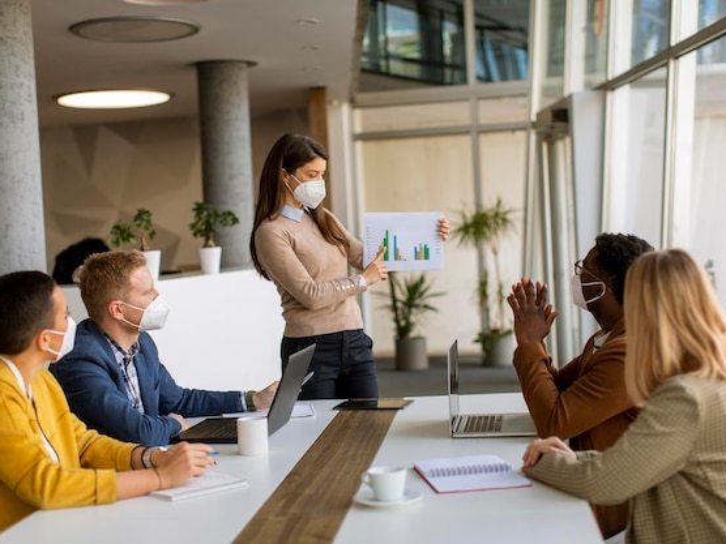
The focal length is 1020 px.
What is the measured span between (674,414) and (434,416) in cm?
119

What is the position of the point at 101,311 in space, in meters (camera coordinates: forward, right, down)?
(3.03, -0.78, 0.12)

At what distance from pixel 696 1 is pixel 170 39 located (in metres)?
4.05

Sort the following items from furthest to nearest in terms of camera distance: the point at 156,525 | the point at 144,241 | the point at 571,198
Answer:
the point at 571,198, the point at 144,241, the point at 156,525

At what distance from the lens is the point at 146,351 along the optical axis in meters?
3.30

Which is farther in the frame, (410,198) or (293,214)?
(410,198)

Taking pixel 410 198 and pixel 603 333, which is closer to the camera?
pixel 603 333

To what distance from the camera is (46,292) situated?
2.41 meters

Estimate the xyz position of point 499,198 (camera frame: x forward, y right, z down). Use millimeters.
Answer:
(11555, 1538, -824)

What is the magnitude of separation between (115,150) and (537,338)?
37.1 feet

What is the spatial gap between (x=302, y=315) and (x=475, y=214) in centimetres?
760

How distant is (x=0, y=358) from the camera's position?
2371 millimetres

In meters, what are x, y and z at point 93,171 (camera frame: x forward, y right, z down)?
(13.59, -3.58, -1.34)

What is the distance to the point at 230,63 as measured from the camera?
29.8ft

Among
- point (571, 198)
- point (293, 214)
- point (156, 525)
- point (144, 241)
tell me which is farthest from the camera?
point (571, 198)

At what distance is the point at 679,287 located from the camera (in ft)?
7.07

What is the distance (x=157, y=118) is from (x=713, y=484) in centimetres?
1192

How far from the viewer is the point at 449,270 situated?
12.0 m

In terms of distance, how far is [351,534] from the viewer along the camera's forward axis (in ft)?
6.75

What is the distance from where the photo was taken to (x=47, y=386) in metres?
2.56

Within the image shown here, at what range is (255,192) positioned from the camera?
43.9 ft

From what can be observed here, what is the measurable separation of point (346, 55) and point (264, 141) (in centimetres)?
401

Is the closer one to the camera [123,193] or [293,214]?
[293,214]
